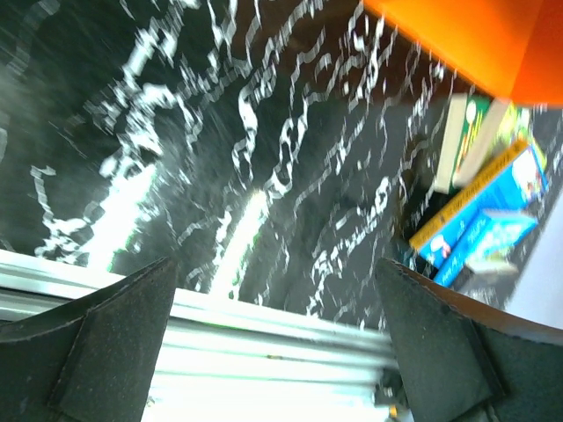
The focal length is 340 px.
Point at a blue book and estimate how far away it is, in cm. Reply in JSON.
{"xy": [511, 182], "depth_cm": 46.4}
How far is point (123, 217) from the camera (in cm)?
28.2
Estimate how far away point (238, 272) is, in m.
0.358
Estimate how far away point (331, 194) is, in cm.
39.9
